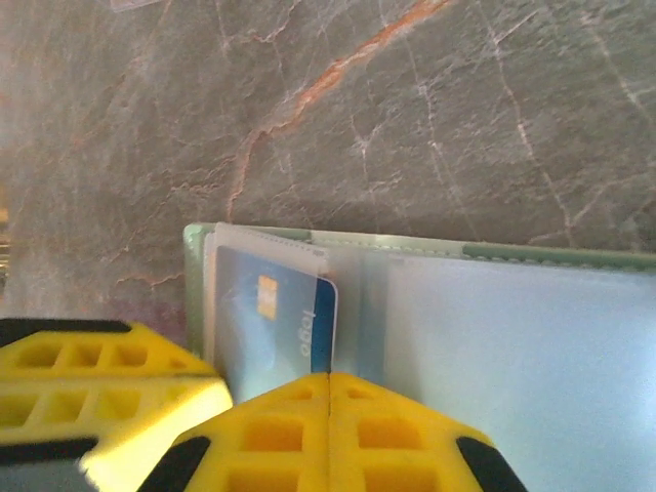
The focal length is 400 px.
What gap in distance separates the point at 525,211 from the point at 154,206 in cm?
15.5

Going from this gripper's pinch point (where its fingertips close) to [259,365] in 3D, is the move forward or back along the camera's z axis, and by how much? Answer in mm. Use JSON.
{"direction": "forward", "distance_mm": 21}

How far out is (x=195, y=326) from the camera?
6.04 inches

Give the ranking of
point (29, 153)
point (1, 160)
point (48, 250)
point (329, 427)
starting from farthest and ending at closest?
point (1, 160), point (29, 153), point (48, 250), point (329, 427)

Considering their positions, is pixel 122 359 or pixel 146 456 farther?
pixel 122 359

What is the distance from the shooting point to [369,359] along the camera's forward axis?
10.3 centimetres

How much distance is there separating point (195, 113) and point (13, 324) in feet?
0.318

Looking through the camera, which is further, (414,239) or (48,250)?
(48,250)

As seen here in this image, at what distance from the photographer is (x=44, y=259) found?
272mm

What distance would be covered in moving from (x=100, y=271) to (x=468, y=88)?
205 mm

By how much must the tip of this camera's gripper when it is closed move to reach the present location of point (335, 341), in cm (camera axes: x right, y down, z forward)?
(0.1, -0.8, 1.5)

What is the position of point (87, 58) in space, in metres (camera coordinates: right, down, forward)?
(-0.144, -0.108, 0.233)

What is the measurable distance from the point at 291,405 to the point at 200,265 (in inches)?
3.70

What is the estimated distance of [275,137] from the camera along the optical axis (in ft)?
0.434

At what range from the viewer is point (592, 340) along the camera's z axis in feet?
0.241

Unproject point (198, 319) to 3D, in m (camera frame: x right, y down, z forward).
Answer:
(-0.051, 0.029, 0.152)

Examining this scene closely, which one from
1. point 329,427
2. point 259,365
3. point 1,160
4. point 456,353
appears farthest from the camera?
point 1,160

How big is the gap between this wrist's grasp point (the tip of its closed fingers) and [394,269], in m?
0.033

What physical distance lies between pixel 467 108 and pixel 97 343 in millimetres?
123

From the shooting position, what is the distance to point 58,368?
110 mm

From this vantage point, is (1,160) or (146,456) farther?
(1,160)

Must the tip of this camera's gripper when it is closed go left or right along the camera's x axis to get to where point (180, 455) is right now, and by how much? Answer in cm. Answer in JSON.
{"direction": "left", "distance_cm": 2.3}

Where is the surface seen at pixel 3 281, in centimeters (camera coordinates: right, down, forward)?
(-27.7, 3.3, 33.5)

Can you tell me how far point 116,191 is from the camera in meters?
0.205

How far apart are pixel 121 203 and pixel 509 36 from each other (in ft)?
0.613

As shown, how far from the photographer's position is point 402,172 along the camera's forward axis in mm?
103

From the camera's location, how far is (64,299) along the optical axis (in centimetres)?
24.9
